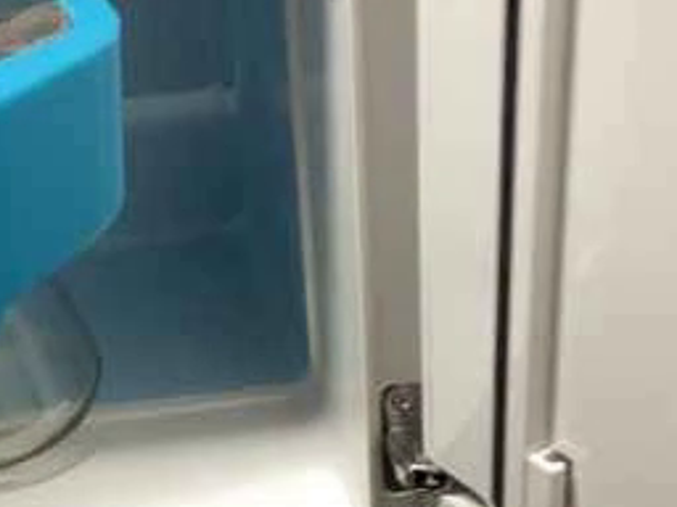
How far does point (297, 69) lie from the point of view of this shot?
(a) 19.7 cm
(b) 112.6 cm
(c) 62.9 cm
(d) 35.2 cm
d
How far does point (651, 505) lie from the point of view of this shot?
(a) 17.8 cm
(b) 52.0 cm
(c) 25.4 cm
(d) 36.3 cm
c
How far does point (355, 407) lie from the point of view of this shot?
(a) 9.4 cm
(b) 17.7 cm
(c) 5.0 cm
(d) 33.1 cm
d
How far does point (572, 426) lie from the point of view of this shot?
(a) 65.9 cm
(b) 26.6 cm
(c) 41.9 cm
b
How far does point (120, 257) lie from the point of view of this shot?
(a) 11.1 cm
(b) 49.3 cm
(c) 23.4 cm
b
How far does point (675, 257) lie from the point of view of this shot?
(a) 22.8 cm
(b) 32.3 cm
a
